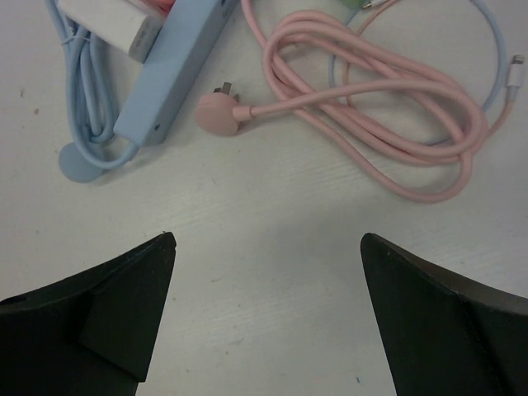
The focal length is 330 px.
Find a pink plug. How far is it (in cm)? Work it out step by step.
Position in the image: (219, 115)
Opposite edges: (206, 95), (237, 133)
Size in the image = √((237 − 206)² + (133 − 95)²) = 49 px
Physical size ≈ 3.7 cm
Distance = focal length × physical size ÷ size in the image = 330 × 3.7 ÷ 49 = 24.9 cm
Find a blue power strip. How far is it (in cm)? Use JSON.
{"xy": [195, 22], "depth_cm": 23.3}
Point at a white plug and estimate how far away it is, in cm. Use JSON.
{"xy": [124, 25], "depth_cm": 21.3}
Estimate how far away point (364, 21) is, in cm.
24.2
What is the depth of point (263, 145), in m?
0.269
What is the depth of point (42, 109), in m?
0.328
